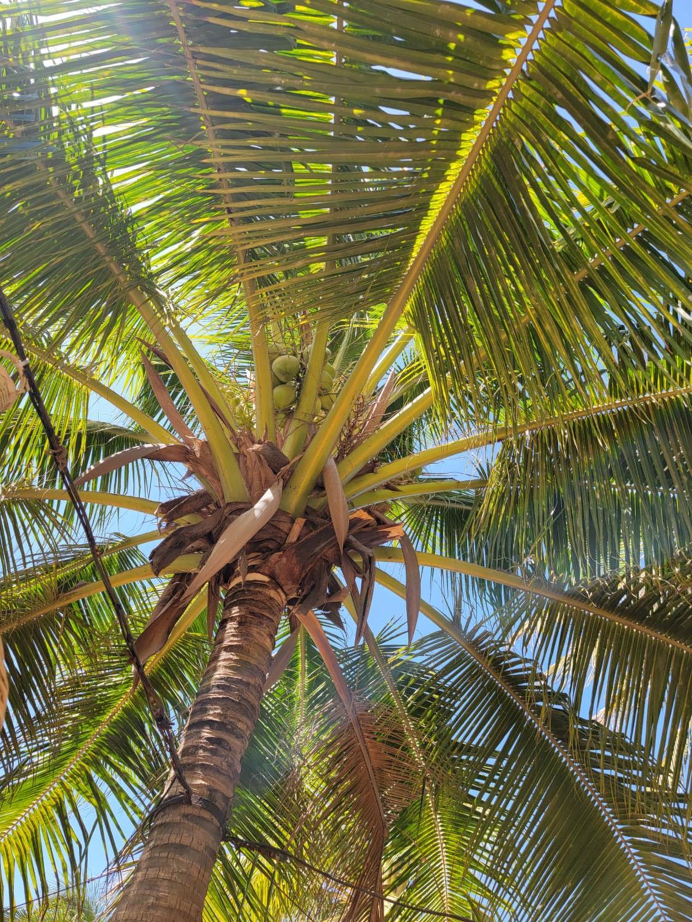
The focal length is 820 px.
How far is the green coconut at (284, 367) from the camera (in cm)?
451.2
